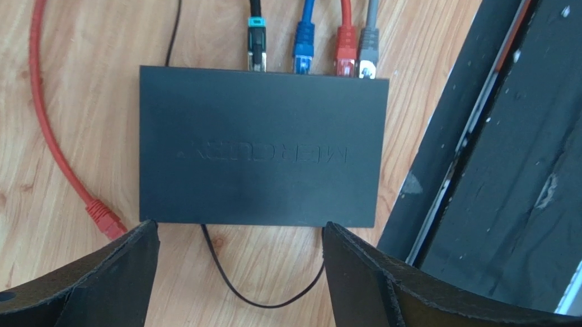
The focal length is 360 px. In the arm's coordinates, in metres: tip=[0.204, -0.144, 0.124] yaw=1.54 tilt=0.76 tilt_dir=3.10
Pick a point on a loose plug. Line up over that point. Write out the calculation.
Loose plug: pixel (105, 217)
Where the gripper would land: (239, 200)
Error right in the picture ~ -0.093 m
Error up in the picture ~ -0.016 m
Picture right, in the arm's axes = (cos(yaw), sin(yaw)) = (cos(1.54), sin(1.54)) = (0.031, 1.000)
Picture up, in the arm's axes = (-sin(yaw), cos(yaw)) = (-1.000, 0.031)
Move = error right * picture right + error up * picture up = -0.093 * (0.031, 1.000) + (-0.016) * (-1.000, 0.031) = (0.013, -0.093) m
Goal = tip + move = (0.204, -0.144) + (0.013, -0.093) = (0.217, -0.237) m
Distance to move = sqrt(0.013**2 + (-0.093)**2) = 0.094 m
Already lined up (within 0.02 m)? 0.094 >= 0.02, so no
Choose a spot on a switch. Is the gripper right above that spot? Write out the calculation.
Switch: pixel (263, 146)
Where the gripper would land: (239, 200)
Error right in the picture ~ 0.015 m
Error up in the picture ~ 0.034 m
Picture right, in the arm's axes = (cos(yaw), sin(yaw)) = (cos(1.54), sin(1.54)) = (0.031, 1.000)
Picture up, in the arm's axes = (-sin(yaw), cos(yaw)) = (-1.000, 0.031)
Move = error right * picture right + error up * picture up = 0.015 * (0.031, 1.000) + 0.034 * (-1.000, 0.031) = (-0.034, 0.016) m
Goal = tip + move = (0.204, -0.144) + (-0.034, 0.016) = (0.170, -0.128) m
Distance to move = sqrt((-0.034)**2 + 0.016**2) = 0.038 m
Lined up (within 0.02 m)? 0.038 >= 0.02, so no
